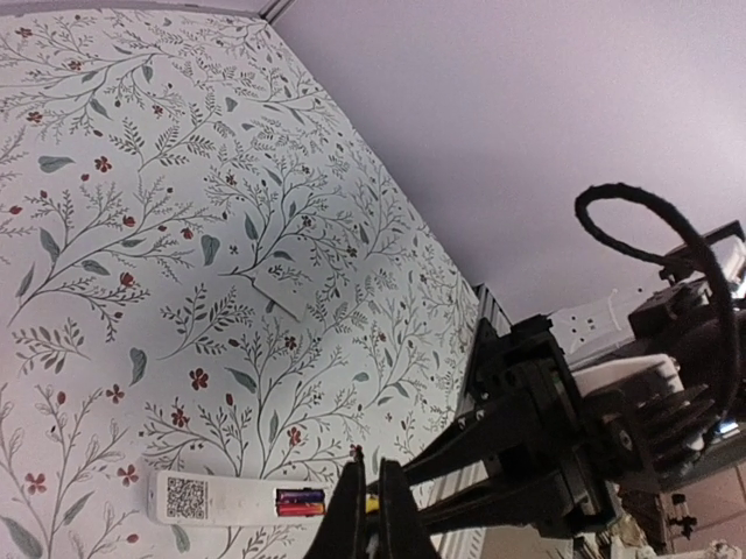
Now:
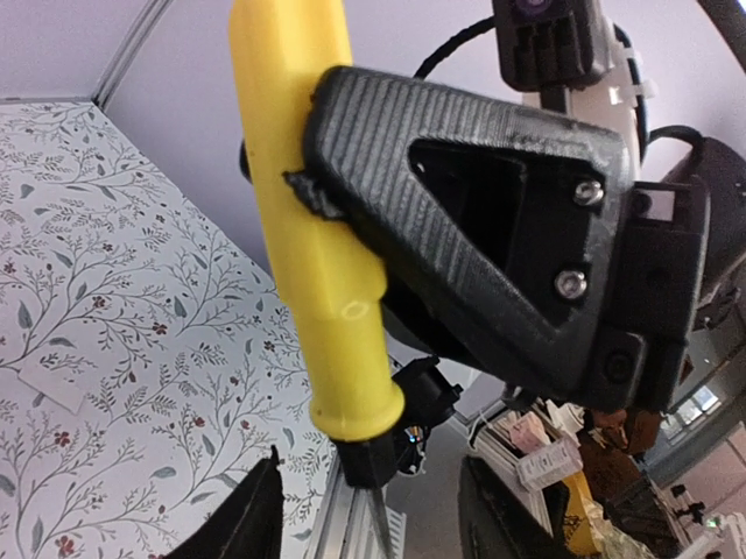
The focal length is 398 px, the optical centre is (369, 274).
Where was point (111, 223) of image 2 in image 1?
[304, 146]
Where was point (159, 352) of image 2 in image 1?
[353, 272]
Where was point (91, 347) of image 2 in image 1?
[305, 262]
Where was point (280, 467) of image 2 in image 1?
[431, 383]
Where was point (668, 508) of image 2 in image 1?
[665, 512]
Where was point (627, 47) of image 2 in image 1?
moved
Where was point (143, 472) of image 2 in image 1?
[348, 375]
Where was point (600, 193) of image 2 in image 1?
moved
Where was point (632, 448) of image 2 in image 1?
hidden
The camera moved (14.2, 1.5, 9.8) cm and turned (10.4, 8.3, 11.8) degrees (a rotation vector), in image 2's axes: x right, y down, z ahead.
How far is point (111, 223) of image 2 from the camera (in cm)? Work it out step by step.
In image 1: (304, 146)
Lens distortion: too large to triangulate
Depth: about 44.0 cm
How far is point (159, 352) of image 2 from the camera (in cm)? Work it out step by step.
In image 1: (353, 272)
Lens distortion: too large to triangulate
Depth: about 37.4 cm
